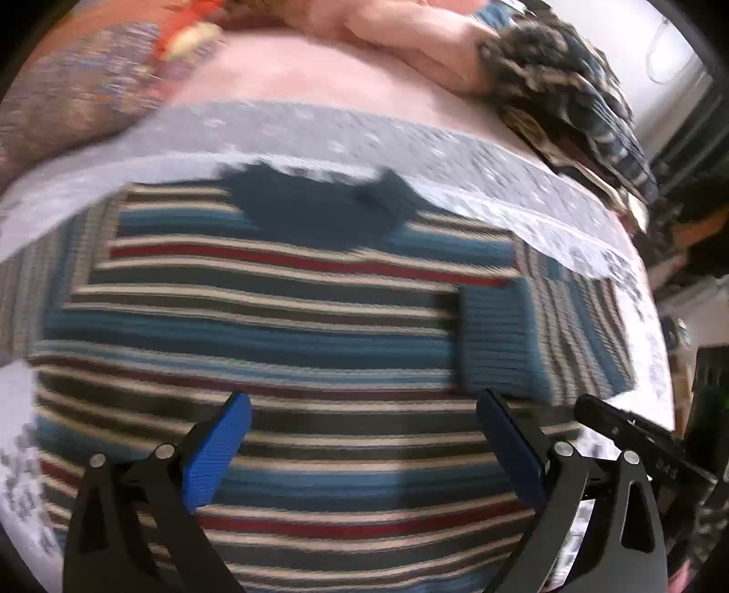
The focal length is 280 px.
lens-to-bed at column 500, row 163 distance (inches)	14.0
viewer distance to point column 166, row 400 (inches)	5.8
depth margin point column 508, row 205 over the striped sweater at column 282, row 346 (inches)	5.4
the collar at column 315, row 210 camera depth (inches)	9.1
nearer of point column 316, row 286 and point column 311, row 451	point column 311, row 451
deeper of point column 275, row 421 and point column 469, row 292	point column 469, row 292
distance the bed at column 500, row 163 to point column 275, row 421 (inches)	17.5
point column 228, row 225 depth estimate (inches)	8.1
